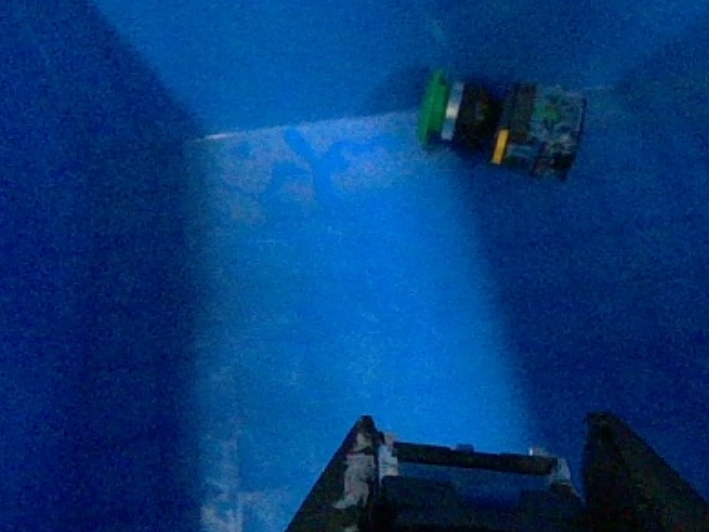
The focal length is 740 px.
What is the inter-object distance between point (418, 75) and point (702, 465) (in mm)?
225

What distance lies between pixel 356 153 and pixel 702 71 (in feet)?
0.655

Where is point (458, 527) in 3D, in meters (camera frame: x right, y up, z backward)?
(0.011, -0.029, -0.080)

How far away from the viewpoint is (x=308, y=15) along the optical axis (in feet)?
1.099

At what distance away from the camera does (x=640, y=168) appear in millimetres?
368

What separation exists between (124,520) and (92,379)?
0.061 m

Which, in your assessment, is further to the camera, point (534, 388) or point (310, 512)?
point (534, 388)

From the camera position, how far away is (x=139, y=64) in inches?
13.65

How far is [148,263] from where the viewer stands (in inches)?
13.64

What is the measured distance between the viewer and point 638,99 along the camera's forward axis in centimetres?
39.0

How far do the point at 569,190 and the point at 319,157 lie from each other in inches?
4.97

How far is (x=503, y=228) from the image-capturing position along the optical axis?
1.153ft

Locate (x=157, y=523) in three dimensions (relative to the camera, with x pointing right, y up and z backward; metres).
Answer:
(-0.074, -0.098, -0.287)

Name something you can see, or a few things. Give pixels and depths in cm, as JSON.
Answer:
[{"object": "green-capped push-button switch", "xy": [502, 124], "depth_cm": 34.7}]

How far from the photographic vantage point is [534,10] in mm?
347

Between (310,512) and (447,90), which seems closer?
(310,512)

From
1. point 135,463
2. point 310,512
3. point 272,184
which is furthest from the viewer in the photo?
point 272,184

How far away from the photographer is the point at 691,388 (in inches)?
12.05
